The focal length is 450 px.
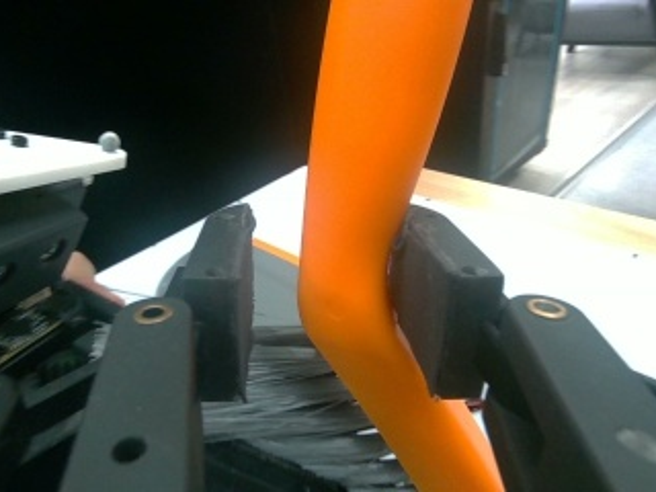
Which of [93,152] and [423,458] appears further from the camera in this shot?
[93,152]

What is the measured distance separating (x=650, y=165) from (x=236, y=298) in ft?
7.58

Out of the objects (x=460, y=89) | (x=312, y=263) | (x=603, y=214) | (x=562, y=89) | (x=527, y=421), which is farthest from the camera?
(x=562, y=89)

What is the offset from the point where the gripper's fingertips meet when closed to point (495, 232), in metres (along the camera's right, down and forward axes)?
(0.163, -0.020, 0.337)

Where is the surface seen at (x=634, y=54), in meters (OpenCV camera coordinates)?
(2.149, -1.353, 3.317)

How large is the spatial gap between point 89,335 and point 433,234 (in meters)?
0.11

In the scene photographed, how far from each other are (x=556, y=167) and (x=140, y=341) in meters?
2.21

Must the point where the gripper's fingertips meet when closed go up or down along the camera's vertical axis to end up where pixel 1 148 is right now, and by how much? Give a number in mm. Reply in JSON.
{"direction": "up", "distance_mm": 33}

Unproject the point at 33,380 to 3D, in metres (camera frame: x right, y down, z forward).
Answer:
(-0.084, 0.038, 0.120)

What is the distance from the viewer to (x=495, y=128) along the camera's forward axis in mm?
1573

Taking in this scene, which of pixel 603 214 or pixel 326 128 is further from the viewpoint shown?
pixel 603 214

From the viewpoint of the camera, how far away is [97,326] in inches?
5.46

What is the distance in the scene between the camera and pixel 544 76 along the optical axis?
1.79 meters

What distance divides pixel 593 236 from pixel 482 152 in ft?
3.87

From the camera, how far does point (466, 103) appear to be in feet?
4.83

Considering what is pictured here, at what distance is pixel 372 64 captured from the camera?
0.08 m

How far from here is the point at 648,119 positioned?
2328mm

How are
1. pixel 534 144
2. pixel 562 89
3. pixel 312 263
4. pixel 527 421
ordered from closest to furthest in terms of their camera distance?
pixel 527 421 → pixel 312 263 → pixel 534 144 → pixel 562 89

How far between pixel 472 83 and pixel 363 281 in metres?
1.50

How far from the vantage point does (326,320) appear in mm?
93

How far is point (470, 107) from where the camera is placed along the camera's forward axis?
1.48 metres

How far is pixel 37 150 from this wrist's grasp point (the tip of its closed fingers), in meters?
0.09

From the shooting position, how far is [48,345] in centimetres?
12.3

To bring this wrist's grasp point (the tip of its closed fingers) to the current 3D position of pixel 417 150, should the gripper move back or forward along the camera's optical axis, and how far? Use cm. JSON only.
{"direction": "back", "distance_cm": 2.7}

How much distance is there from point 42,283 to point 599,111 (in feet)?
9.53

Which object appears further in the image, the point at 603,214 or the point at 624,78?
the point at 624,78

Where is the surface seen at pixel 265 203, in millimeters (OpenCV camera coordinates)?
(-79, -52, 550)
